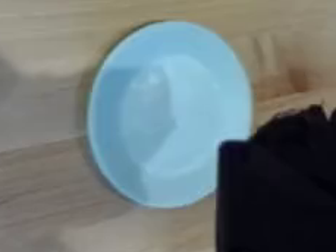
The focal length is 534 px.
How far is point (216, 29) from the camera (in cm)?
35.2
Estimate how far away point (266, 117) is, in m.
0.379
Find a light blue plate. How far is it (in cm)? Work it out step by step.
Position in the image: (166, 110)
Opposite edges: (118, 192), (214, 32)
Size in pixels = sqrt((214 - 118)^2 + (192 - 32)^2) = 187 px
Physical size: about 11.4 cm
Depth = focal length * physical size / size in pixels = 534 * 11.4 / 187 = 32.6 cm
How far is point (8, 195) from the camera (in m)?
0.283
